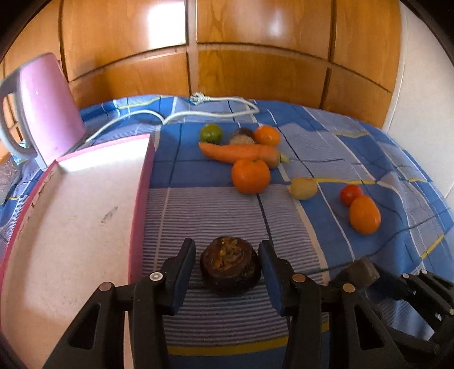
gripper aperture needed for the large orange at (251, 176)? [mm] Maybe 39 mm.
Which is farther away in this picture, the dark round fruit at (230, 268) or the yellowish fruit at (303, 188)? The yellowish fruit is farther.
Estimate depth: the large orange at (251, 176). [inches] It's about 6.4 in away.
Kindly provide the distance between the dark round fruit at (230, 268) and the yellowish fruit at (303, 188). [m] Looks like 0.114 m.
